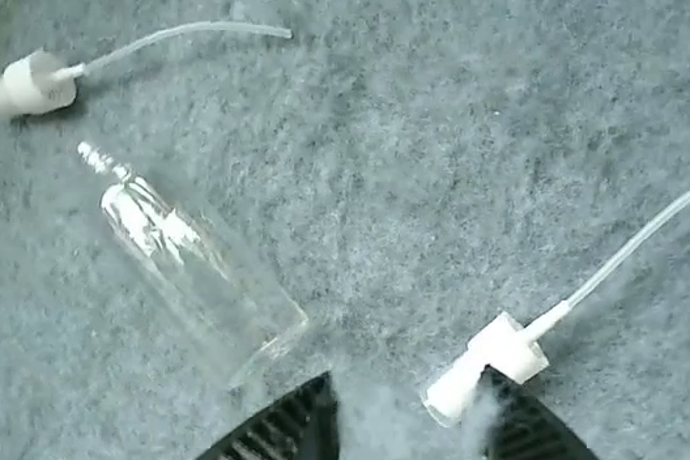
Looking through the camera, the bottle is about 24.0 cm away.
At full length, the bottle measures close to 10.5 cm.
